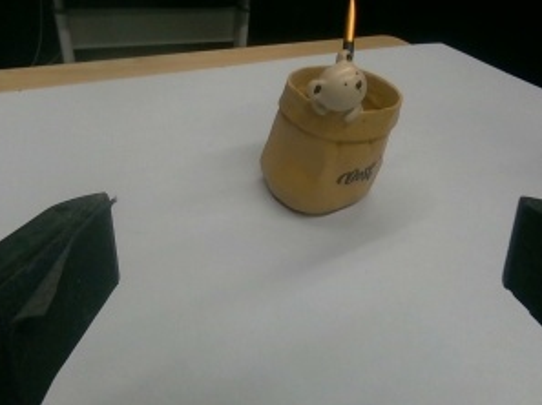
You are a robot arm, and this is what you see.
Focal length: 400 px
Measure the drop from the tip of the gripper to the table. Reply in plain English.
The drop is 0.102m.
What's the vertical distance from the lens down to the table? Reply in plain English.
It's 0.177m up.
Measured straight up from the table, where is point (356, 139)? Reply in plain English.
Its height is 0.061m.
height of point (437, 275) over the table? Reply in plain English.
It's 0.000m up.
